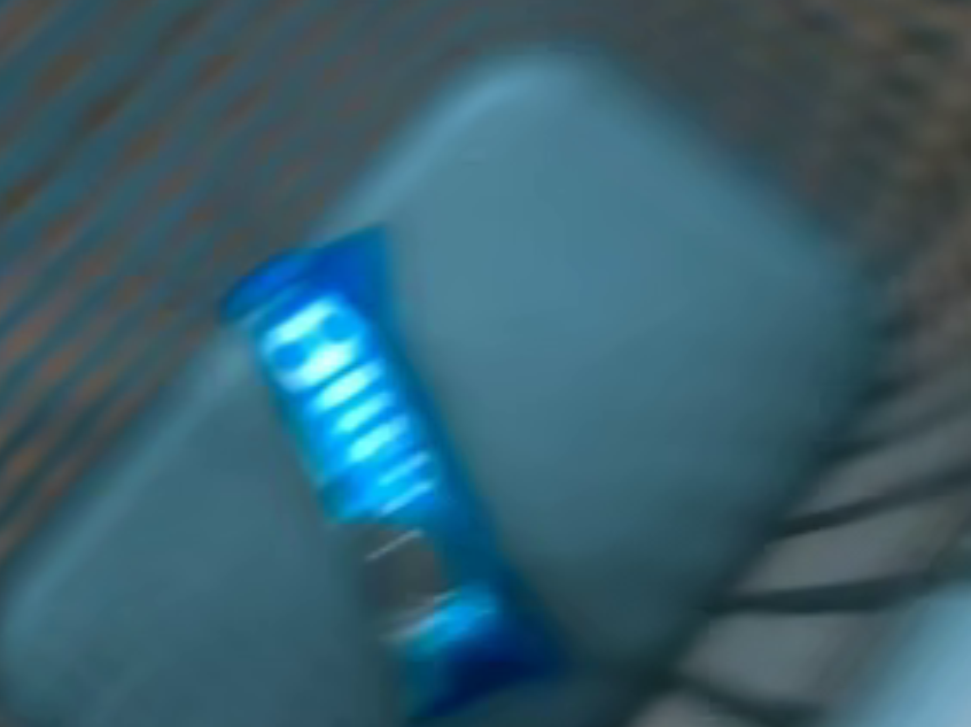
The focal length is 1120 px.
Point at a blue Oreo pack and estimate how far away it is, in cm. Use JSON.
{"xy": [466, 628], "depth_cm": 43.7}
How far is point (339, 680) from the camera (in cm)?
44.2
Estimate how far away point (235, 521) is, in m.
0.455
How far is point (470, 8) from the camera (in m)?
0.444
